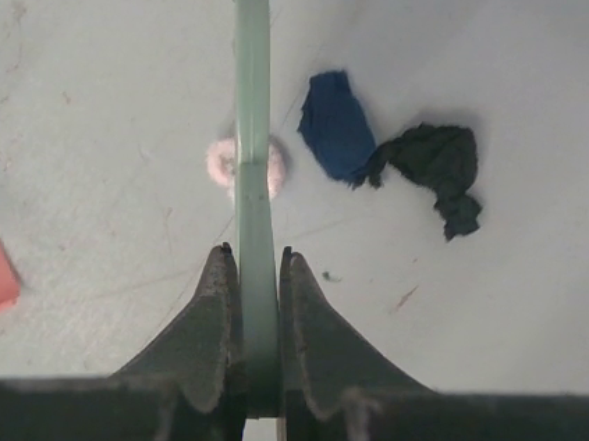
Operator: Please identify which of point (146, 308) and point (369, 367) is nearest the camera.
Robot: point (369, 367)
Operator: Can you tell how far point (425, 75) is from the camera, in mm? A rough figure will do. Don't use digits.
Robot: three hundred forty-one millimetres
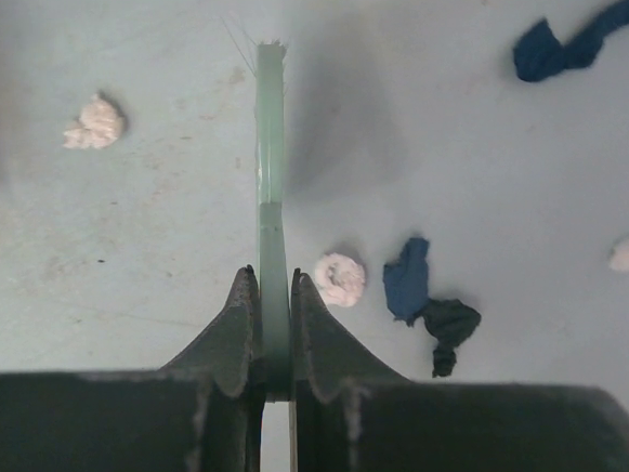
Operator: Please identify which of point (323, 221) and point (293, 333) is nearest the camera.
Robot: point (293, 333)
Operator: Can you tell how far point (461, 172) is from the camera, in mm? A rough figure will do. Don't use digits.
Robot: three hundred sixty-six millimetres
